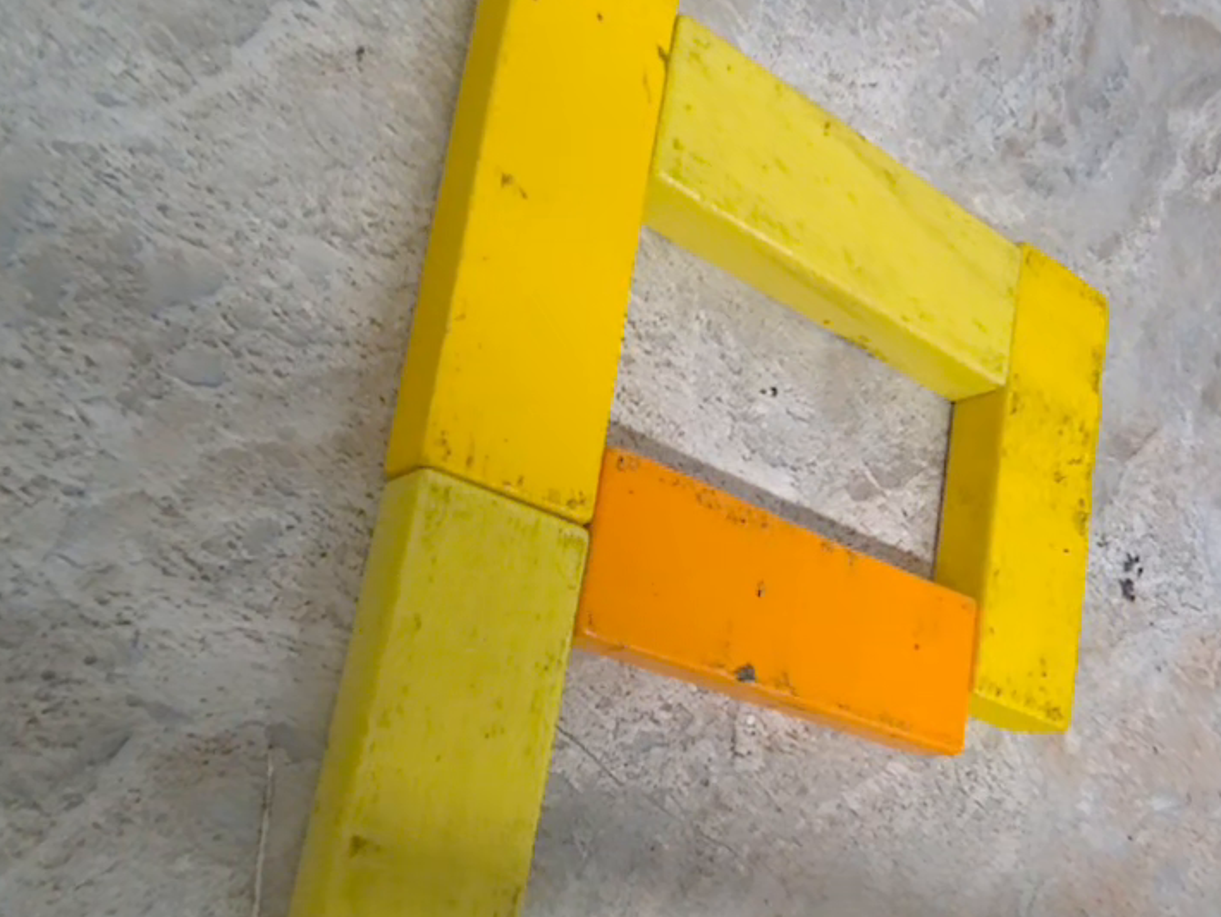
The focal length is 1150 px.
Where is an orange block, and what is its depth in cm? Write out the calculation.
Location: (726, 597)
Endpoints: (753, 698), (807, 530)
Size in the image = sqrt((807 - 753)**2 + (698 - 530)**2) = 176 px
Actual size ~ 2.8 cm
Depth = focal length * actual size / size in the image = 1150 * 2.8 / 176 = 18.3 cm
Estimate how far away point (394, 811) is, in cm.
14.8
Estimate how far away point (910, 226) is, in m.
0.212
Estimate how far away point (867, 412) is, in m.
0.221
